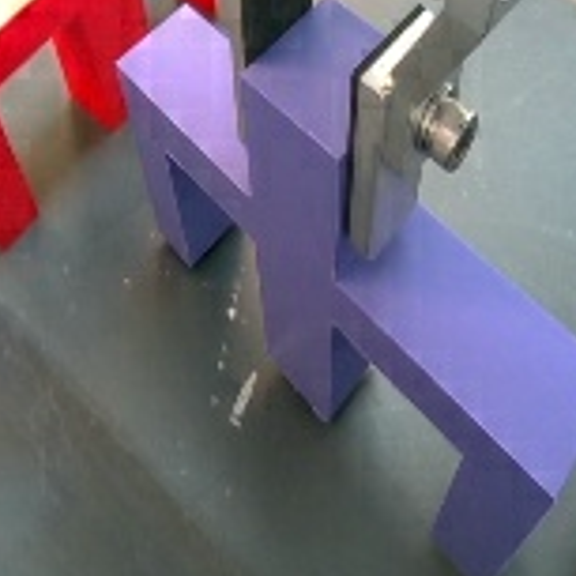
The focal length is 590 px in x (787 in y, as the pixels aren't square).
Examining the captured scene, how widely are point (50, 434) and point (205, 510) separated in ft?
0.178

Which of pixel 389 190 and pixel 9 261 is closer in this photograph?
pixel 389 190

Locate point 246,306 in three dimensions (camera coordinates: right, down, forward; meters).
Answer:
(-0.016, 0.006, 0.233)

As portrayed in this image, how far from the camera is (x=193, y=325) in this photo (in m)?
0.230

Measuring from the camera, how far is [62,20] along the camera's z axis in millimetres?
219

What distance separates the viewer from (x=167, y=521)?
0.182m

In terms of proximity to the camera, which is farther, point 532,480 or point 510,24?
point 510,24

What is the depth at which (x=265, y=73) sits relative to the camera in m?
0.136

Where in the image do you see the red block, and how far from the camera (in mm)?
(28, 16), 206 mm

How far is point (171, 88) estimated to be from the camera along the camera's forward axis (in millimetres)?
184

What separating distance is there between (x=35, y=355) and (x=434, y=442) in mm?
147

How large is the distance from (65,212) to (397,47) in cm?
18.0

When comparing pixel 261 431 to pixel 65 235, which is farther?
pixel 65 235

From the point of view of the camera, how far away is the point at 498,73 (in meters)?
0.285

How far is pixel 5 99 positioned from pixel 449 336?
0.760ft

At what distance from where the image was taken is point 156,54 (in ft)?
0.624

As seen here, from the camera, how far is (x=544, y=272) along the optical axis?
240mm

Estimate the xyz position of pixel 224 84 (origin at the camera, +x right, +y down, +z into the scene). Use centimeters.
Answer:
(-2.0, -4.7, 18.3)
